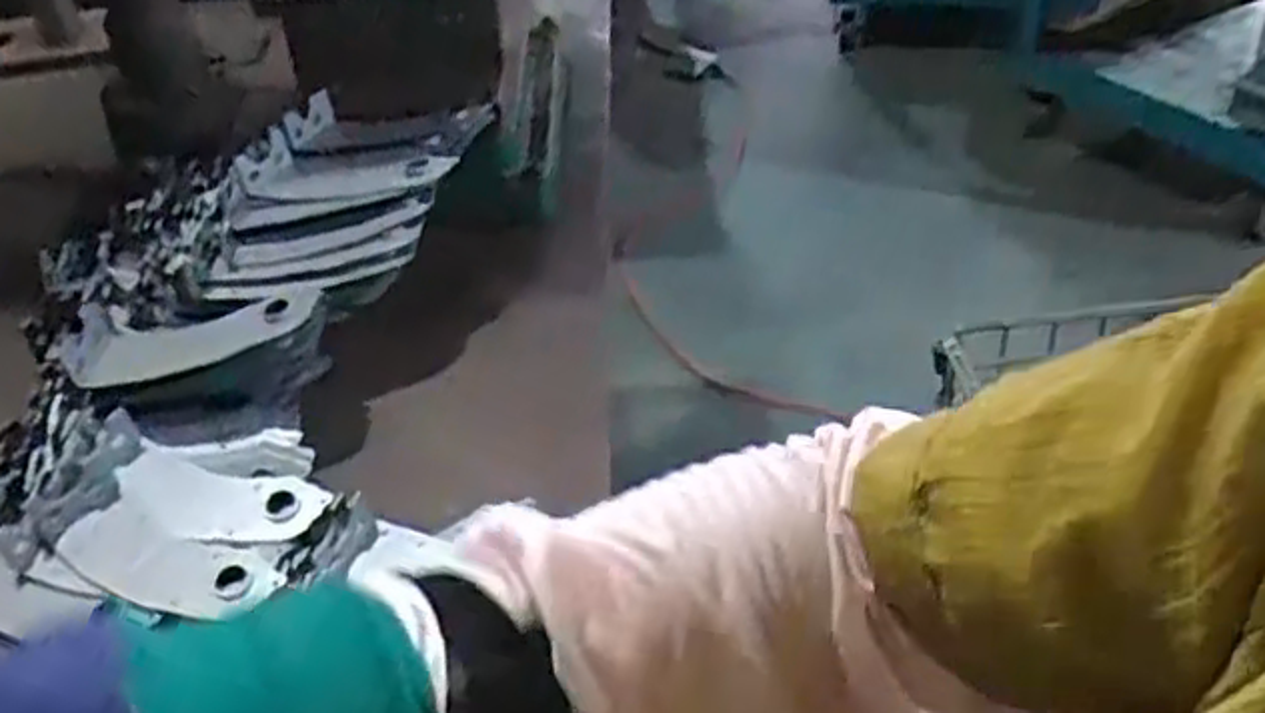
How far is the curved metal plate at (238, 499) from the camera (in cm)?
85.6
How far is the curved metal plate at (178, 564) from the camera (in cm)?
80.8
